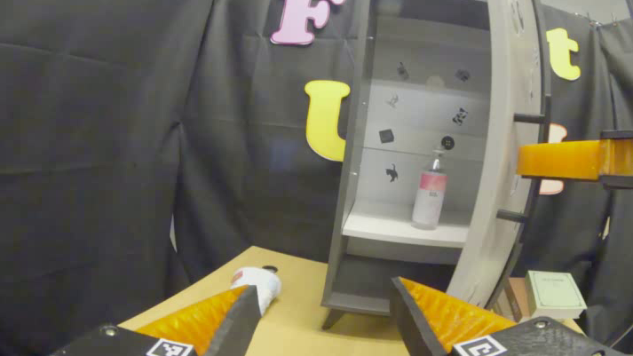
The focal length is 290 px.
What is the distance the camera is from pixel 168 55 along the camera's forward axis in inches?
36.79

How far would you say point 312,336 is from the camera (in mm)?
635

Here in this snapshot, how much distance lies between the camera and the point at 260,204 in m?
1.090

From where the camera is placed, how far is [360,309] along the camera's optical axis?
1.900ft

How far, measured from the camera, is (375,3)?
59.3 centimetres

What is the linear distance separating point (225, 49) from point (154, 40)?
1.041 feet

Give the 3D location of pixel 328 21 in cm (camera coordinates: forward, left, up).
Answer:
(97.4, -4.3, 70.5)

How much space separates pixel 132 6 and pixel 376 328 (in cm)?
148.0

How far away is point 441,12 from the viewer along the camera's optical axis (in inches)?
23.16

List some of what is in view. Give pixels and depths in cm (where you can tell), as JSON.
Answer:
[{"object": "pale booklet", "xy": [555, 294]}, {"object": "cabinet", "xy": [370, 265], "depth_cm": 78.9}]

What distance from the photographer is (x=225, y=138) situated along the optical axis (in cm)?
107.1

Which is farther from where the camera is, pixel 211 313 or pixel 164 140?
pixel 164 140

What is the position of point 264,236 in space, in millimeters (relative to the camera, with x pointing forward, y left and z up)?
(1117, 211, -273)

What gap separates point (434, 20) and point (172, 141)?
1.084 meters

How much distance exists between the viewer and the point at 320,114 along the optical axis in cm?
99.7

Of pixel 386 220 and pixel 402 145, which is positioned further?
pixel 402 145

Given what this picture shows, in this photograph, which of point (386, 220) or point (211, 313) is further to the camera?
point (386, 220)

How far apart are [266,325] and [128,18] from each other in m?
1.252
